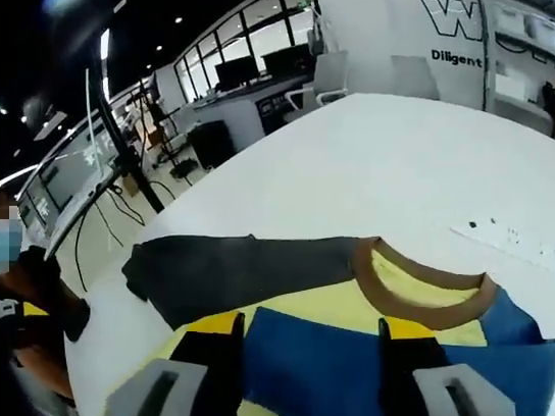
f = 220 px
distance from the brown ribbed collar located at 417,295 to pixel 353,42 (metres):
2.356
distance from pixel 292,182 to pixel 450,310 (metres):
0.272
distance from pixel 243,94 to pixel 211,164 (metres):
0.922
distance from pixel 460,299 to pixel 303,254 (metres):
0.156
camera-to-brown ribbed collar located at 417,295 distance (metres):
0.137
